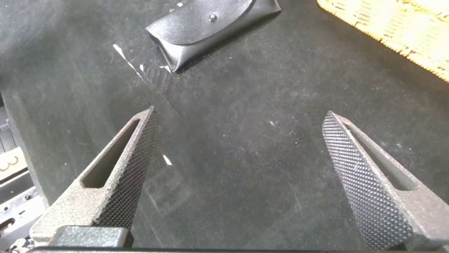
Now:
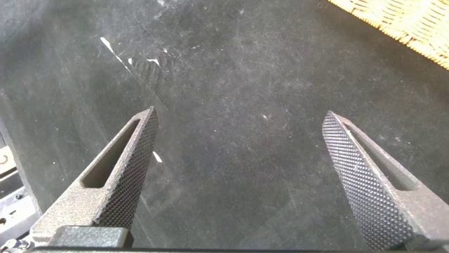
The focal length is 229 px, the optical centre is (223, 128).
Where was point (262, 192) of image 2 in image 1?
[269, 195]
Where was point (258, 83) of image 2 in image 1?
[266, 90]
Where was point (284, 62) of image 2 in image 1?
[291, 71]
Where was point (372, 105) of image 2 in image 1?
[374, 113]
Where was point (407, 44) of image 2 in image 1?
[407, 56]
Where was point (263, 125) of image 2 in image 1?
[270, 131]
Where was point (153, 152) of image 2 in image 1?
[164, 155]
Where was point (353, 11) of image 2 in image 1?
[356, 25]
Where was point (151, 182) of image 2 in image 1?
[160, 184]
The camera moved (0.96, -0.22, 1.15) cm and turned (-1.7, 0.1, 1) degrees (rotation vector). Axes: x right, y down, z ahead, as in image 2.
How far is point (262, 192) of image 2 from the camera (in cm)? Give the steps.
Same point in image 1: (269, 195)
Lens distortion: small
Corrected for the turn = (269, 195) rotated by (1.7, -0.1, -1) degrees = (269, 187)
Parallax in x = 269 − 262 = 7 px, too small to triangulate
Estimated depth ≈ 23.0 cm
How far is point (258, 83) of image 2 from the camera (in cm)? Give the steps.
Same point in image 1: (266, 90)
Lens distortion: small
Corrected for the turn = (266, 90) rotated by (1.7, -0.1, -1) degrees = (265, 82)
Parallax in x = 265 − 258 = 7 px, too small to triangulate
Estimated depth ≈ 25.7 cm
